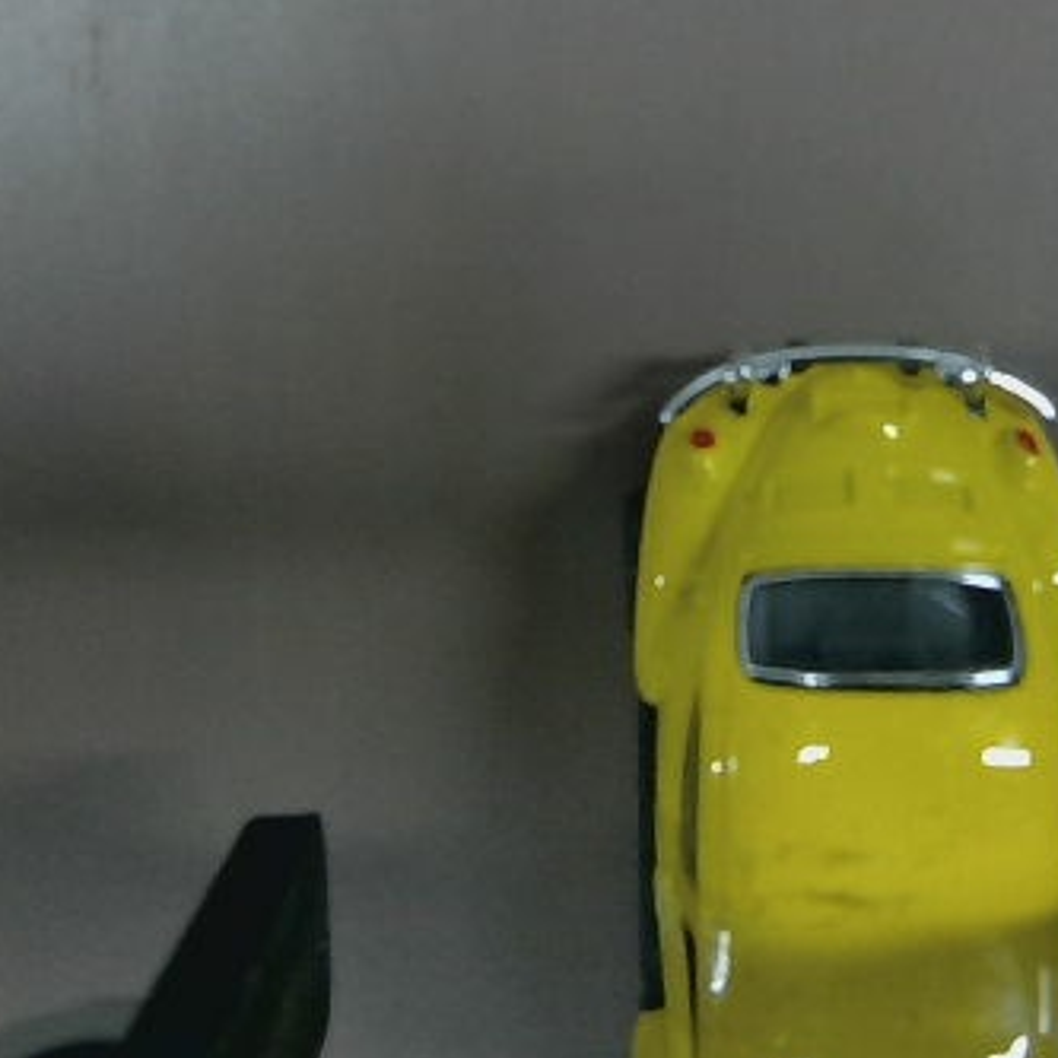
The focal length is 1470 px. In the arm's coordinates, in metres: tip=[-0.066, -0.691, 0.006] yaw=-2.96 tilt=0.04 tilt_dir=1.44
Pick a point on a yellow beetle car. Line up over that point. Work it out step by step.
Yellow beetle car: at (862, 605)
Going straight down, the gripper lands at: (761, 853)
Offset right in the picture ≈ 0.008 m
Offset up in the picture ≈ 0.037 m
Picture right, in the arm's axes = (cos(yaw), sin(yaw)) = (cos(-2.96), sin(-2.96)) = (-0.984, -0.181)
Picture up, in the arm's axes = (-sin(yaw), cos(yaw)) = (0.181, -0.984)
Move = offset right × picture right + offset up × picture up = 0.008 × (-0.984, -0.181) + 0.037 × (0.181, -0.984) = (-0.001, -0.038) m
Goal = tip + move = (-0.066, -0.691) + (-0.001, -0.038) = (-0.067, -0.729) m
Length of the move = √((-0.001)² + (-0.038)²) = 0.038 m
Lined up already (within 0.02 m)? 0.038 ≥ 0.02, so no
